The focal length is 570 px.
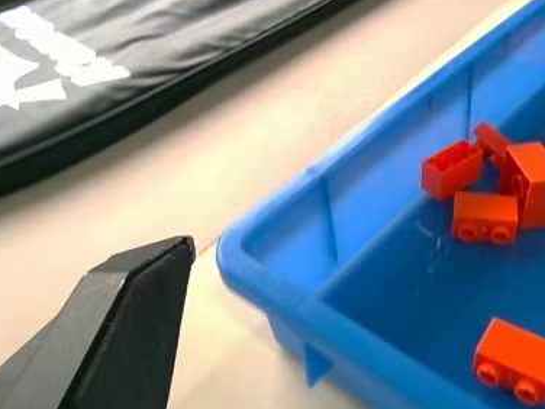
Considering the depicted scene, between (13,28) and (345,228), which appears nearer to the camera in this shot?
(345,228)

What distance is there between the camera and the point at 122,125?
1.151 feet

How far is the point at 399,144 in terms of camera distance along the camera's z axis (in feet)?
0.844

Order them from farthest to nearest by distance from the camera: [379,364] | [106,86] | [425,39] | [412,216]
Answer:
[425,39] > [106,86] > [412,216] > [379,364]

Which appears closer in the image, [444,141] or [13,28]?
[444,141]

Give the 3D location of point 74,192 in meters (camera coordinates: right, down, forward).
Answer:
(-0.106, -0.006, 0.323)

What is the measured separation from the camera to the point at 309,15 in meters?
0.430

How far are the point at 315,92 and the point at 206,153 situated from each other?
8.9 centimetres

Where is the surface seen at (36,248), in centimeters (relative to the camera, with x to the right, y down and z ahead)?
(-11.4, 2.2, 29.2)

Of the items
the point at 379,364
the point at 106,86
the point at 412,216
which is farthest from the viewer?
the point at 106,86

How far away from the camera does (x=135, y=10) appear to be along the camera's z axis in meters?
0.429

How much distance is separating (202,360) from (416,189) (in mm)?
131

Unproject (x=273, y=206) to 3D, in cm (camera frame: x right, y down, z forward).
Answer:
(0.1, 0.1, 21.3)

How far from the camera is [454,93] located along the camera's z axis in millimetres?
278

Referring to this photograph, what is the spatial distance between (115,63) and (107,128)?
0.055 meters

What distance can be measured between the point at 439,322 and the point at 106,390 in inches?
7.42

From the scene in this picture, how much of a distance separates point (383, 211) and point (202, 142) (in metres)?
0.129

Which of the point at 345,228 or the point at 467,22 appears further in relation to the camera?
the point at 467,22

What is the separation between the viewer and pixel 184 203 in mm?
305

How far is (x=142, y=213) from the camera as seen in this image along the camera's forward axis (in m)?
0.303

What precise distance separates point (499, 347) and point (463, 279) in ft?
0.164

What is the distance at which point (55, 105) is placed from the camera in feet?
1.127

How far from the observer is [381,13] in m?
0.458
